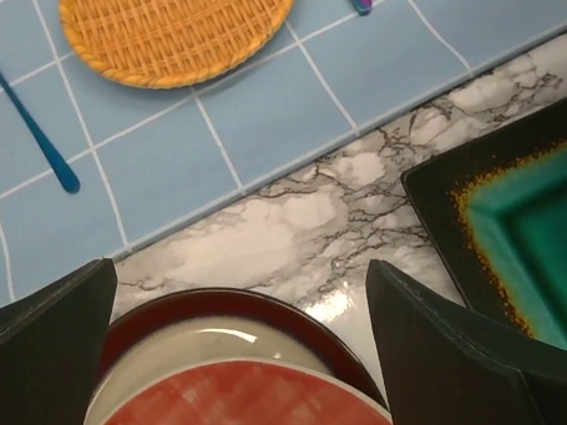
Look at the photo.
**Question:** From the spot at (334, 292), how far is the spot at (561, 157) (millimetres)?
**Answer:** 152 mm

**Question:** Need depth of the spot at (176, 309) from the camera. Measure in millimetres.
**Answer:** 284 mm

**Question:** distance camera the spot at (561, 157)
Measure in millimetres.
**Answer:** 287 mm

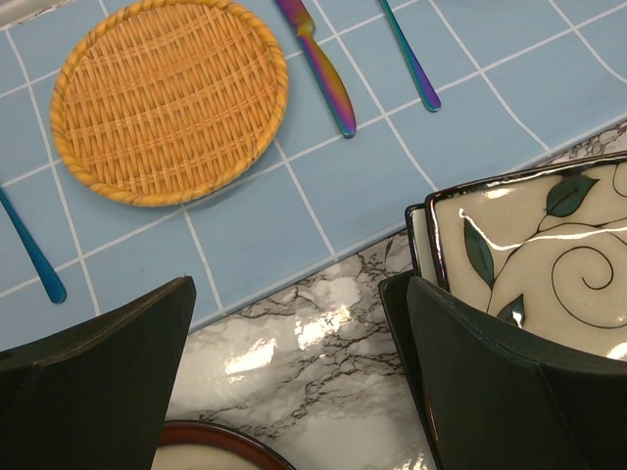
**Question:** From the spot at (374, 125), how far is the spot at (456, 86) (millimetres)?
**Answer:** 70 mm

**Question:** Need depth of the spot at (576, 280) from the camera. Measure in millimetres.
**Answer:** 194 mm

**Question:** distance camera the spot at (428, 89)
Measure in millimetres.
**Answer:** 288 mm

